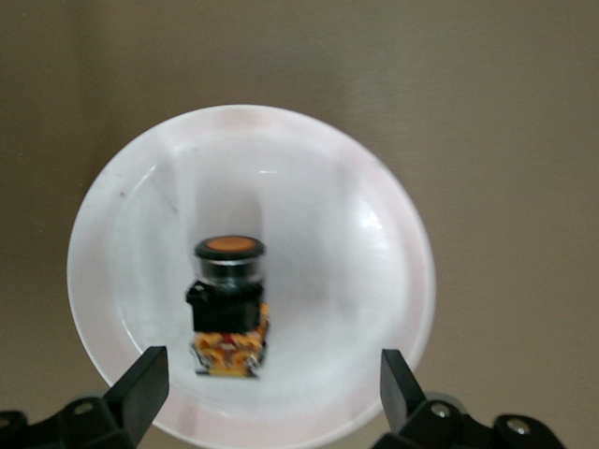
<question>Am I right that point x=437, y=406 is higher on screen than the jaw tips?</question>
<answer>No</answer>
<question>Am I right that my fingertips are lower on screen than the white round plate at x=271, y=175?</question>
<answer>Yes</answer>
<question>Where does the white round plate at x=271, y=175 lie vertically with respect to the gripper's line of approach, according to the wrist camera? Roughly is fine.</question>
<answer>Up by 8cm</answer>
